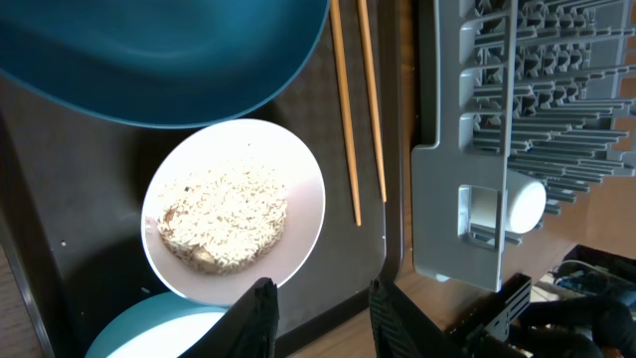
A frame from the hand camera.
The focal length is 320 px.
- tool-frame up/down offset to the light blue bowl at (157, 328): 7.2 cm down
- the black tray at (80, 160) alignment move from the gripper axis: 13.9 cm to the left, then 0.0 cm up
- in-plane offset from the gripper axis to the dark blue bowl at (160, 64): 10.0 cm to the left, then 4.9 cm up
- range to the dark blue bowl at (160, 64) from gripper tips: 17.9 cm
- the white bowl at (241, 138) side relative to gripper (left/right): Left
